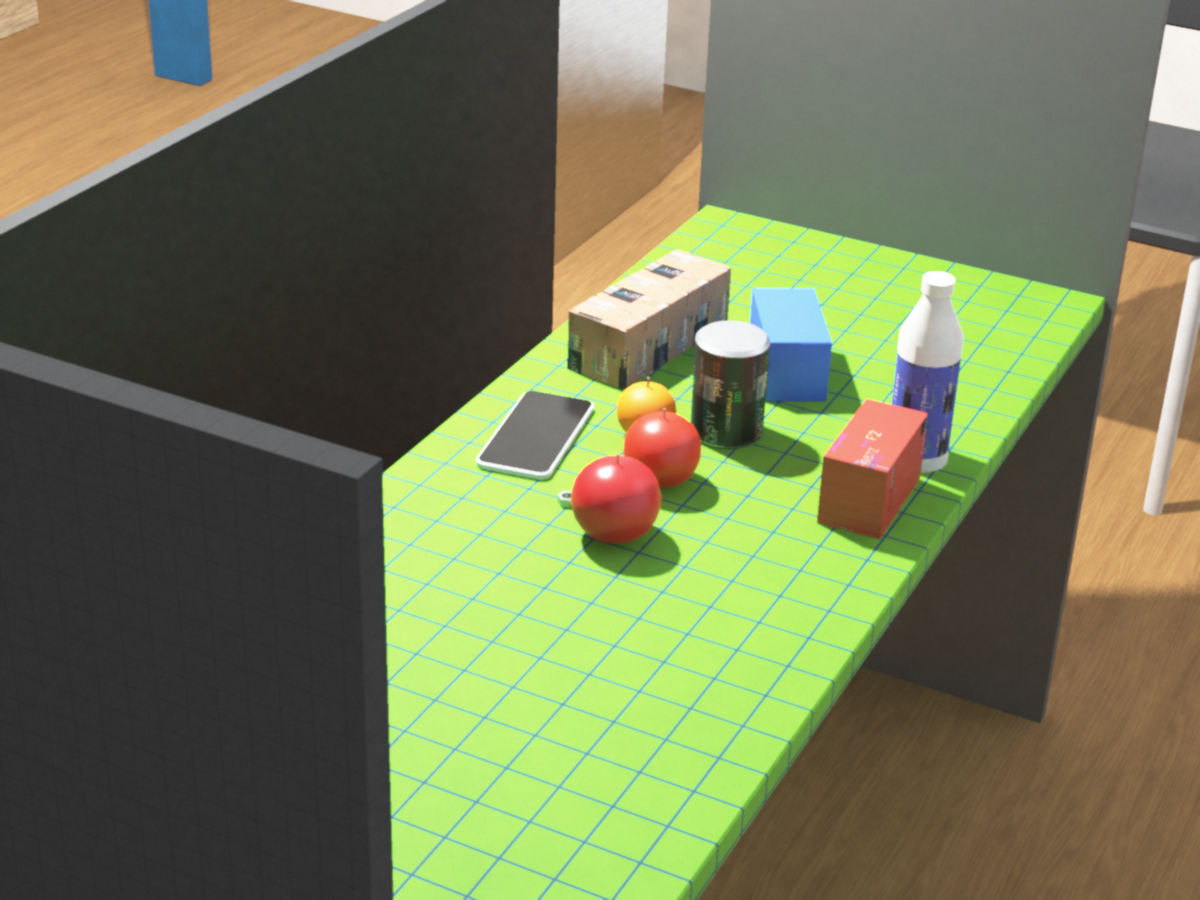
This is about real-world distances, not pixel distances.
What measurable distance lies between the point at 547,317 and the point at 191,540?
1835 millimetres

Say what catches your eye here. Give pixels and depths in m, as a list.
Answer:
- phone (535,435): 2.067 m
- box (872,468): 1.903 m

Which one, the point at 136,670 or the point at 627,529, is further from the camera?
the point at 627,529

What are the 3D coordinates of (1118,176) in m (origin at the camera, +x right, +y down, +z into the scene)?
(0.580, -0.306, 2.325)

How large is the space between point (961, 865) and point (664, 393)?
2.533 feet

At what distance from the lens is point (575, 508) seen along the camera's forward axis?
1893 mm

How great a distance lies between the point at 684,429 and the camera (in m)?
1.97

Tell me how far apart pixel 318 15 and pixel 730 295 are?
2.91 m

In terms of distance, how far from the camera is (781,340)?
2.13 metres

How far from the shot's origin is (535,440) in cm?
205.8

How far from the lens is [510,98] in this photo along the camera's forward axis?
2523 mm

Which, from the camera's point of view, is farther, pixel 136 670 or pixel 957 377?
pixel 957 377

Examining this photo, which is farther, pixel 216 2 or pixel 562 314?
pixel 216 2

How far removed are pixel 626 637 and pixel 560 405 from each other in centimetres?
39.6

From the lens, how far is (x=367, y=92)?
7.301 ft

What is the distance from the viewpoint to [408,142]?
2.33 meters

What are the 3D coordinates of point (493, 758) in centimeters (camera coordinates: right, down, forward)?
(-8.4, 24.4, 164.2)

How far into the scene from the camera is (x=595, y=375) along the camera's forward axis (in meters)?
2.18
